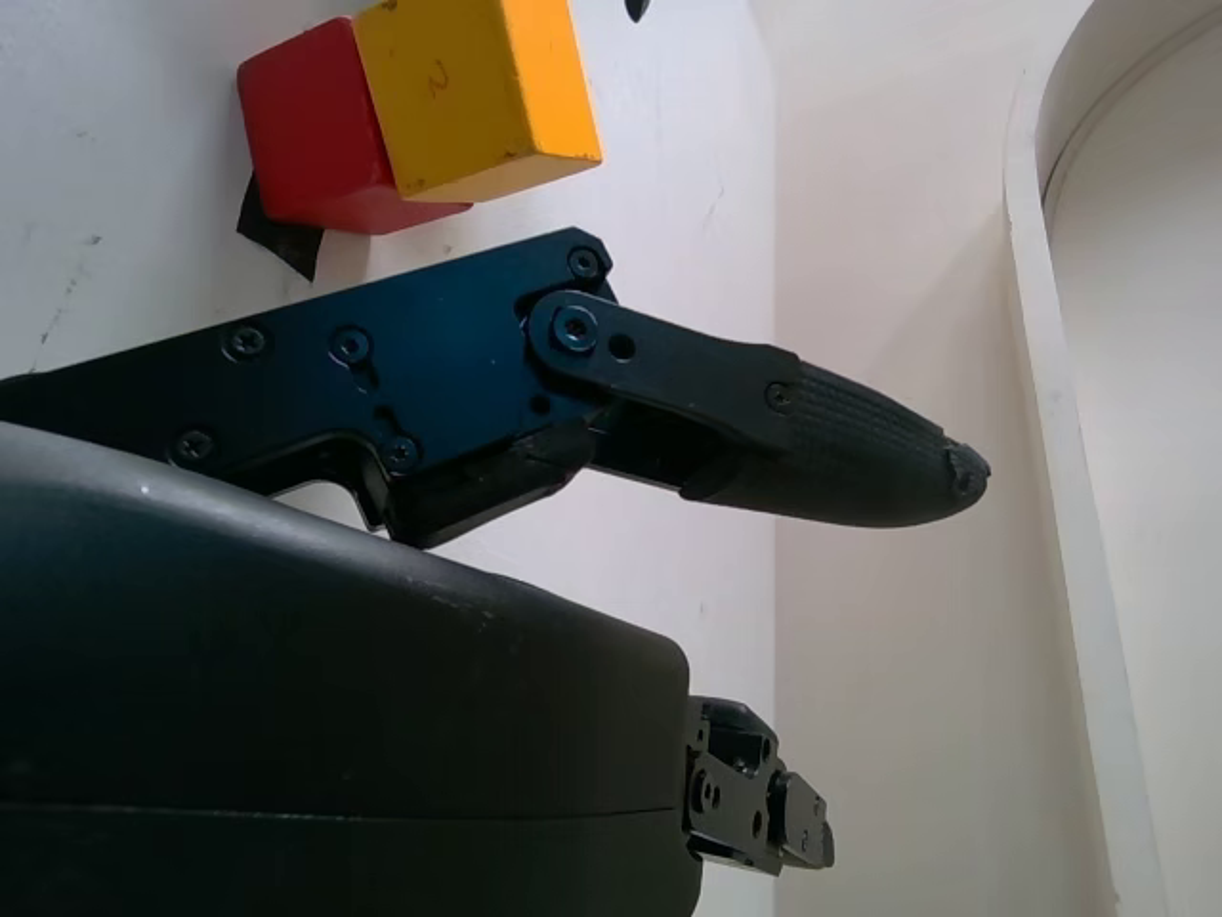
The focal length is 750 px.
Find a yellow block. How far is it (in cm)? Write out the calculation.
Position in the image: (478, 81)
Endpoints: (377, 114), (580, 68)
Apparent size = √((580 - 377)² + (114 - 68)²) = 208 px
Physical size ≈ 5.9 cm
Depth = focal length · physical size / apparent size = 750 · 5.9 / 208 = 21.3 cm
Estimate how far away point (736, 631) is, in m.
0.575
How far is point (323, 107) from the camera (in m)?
0.216
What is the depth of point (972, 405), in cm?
77.5
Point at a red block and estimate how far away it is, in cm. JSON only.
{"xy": [302, 90], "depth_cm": 21.8}
